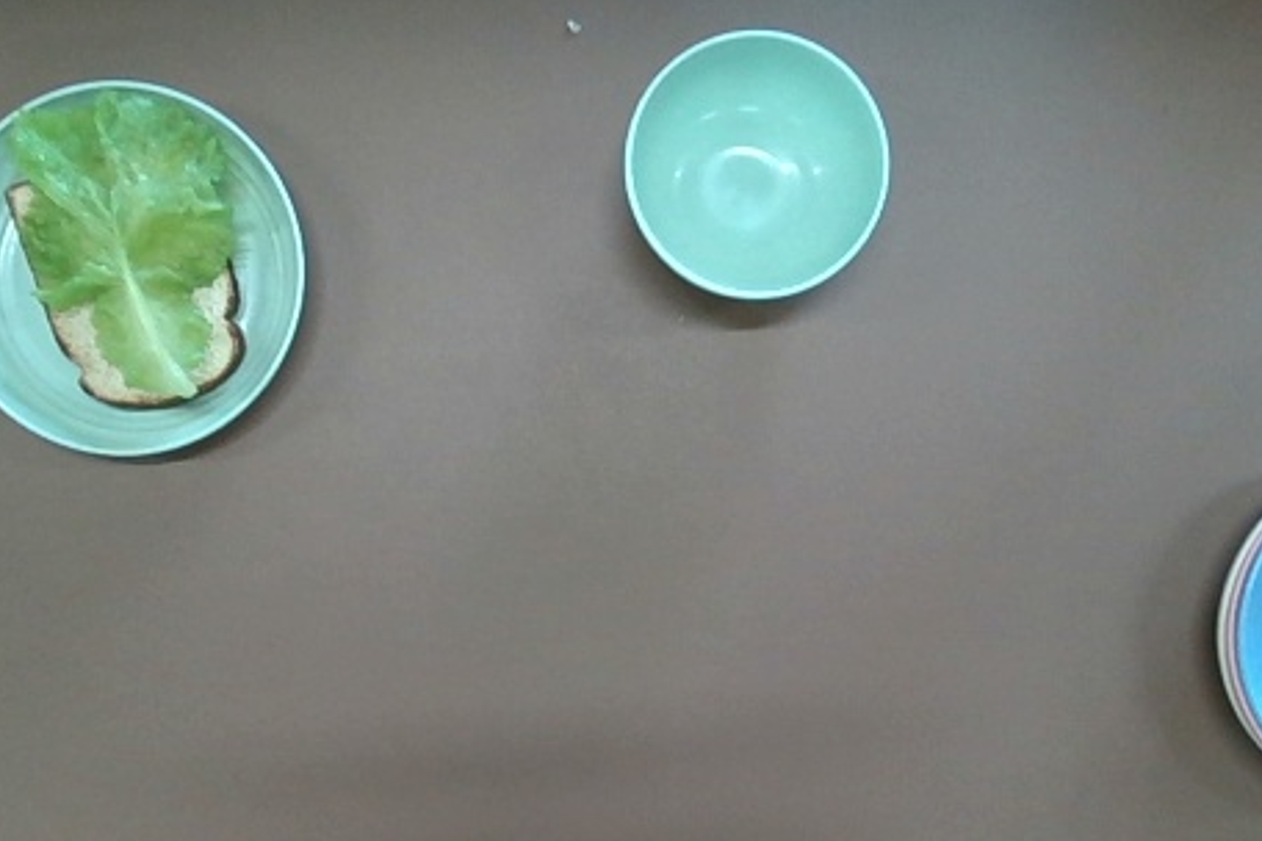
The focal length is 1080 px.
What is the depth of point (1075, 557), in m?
0.607
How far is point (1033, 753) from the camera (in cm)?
61.5
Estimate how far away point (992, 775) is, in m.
0.616
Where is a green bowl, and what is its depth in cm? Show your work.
Position in the image: (759, 153)
Opposite edges: (756, 31), (756, 297)
Size in the image = 297 - 31 = 266 px
True size ≈ 13.5 cm
Depth = focal length · true size / size in the image = 1080 · 13.5 / 266 = 54.8 cm
